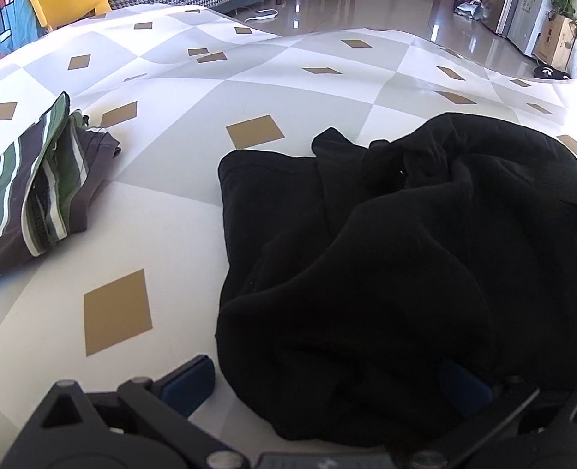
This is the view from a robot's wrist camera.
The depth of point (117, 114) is 0.34 metres.
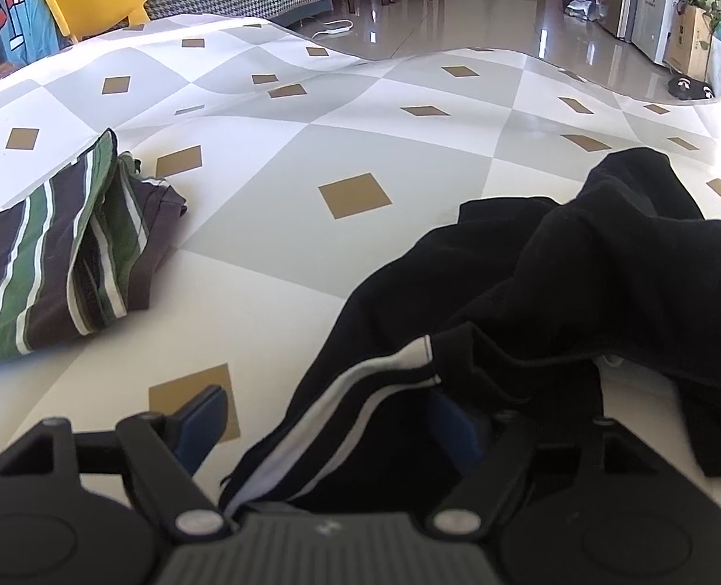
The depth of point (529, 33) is 2.07 metres.
